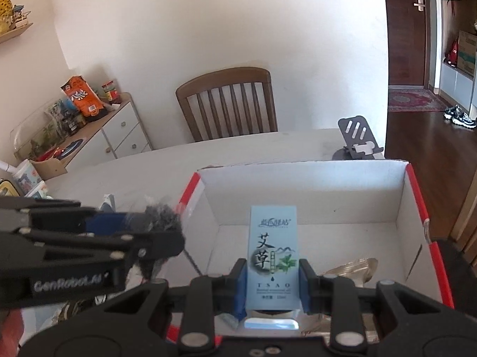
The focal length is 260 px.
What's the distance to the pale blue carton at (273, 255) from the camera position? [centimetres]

13 cm.

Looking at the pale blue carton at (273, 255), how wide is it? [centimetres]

3 cm.

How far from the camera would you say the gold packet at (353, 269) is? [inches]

11 in.

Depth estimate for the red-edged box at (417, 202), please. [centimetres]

25 cm.

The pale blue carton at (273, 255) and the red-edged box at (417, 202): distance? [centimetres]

19 cm.

